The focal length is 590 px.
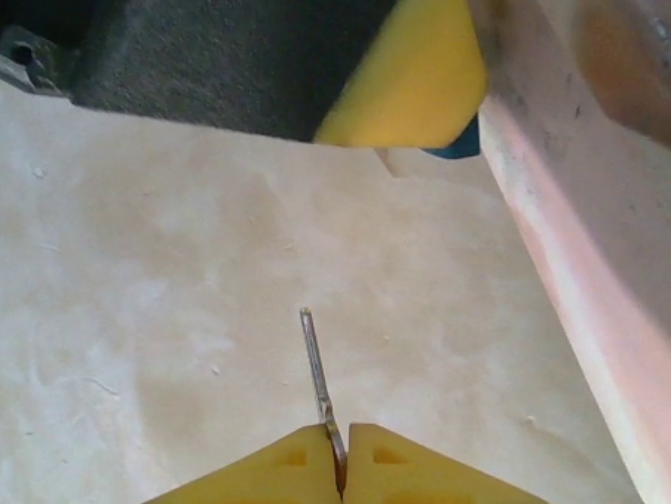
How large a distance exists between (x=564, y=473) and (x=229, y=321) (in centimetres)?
10.4

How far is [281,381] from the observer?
174 millimetres

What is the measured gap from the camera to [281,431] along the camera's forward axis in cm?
17.0

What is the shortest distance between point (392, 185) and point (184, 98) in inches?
4.29

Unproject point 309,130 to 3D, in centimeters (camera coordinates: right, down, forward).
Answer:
(-0.4, -1.9, 9.0)

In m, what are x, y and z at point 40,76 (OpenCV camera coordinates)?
(-0.043, -0.026, 0.084)

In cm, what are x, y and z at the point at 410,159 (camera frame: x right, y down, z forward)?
(2.4, -2.9, 18.5)

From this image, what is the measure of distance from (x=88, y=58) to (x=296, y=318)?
111 millimetres

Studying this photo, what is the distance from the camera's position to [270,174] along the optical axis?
0.638 feet

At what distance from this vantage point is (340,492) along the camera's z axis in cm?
7.2

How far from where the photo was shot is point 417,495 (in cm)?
7.2

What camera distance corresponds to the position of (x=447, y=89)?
0.333 ft

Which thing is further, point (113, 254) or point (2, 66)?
point (113, 254)

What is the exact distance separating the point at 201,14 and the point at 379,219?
0.11 metres

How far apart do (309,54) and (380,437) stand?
5.7 cm

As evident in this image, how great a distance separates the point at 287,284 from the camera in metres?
0.18

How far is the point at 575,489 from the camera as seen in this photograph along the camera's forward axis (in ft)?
0.49

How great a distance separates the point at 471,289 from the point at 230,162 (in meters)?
0.09

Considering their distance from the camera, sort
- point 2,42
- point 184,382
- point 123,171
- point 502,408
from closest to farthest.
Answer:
point 2,42 → point 502,408 → point 184,382 → point 123,171

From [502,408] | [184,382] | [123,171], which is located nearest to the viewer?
[502,408]

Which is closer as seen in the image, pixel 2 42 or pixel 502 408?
pixel 2 42

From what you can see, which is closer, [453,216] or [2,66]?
[2,66]

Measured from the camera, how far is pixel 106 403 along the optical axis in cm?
18.5
